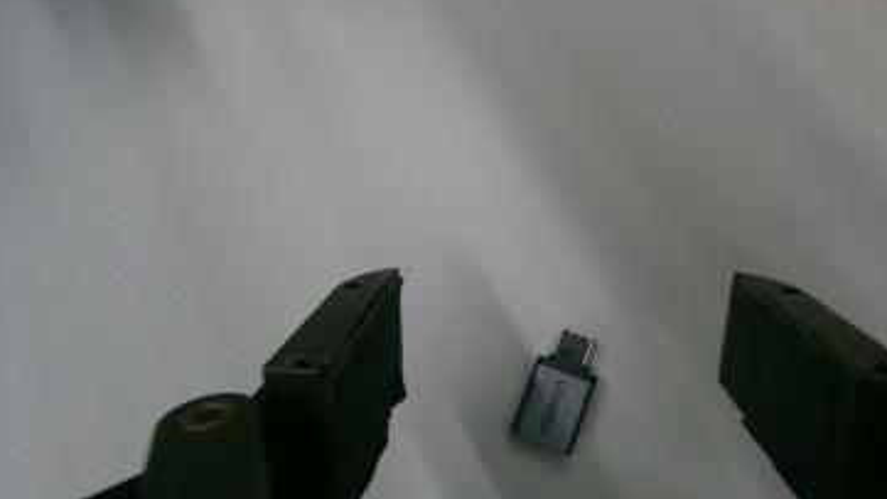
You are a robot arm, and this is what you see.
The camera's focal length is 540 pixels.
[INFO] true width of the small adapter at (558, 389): 1.3 centimeters.
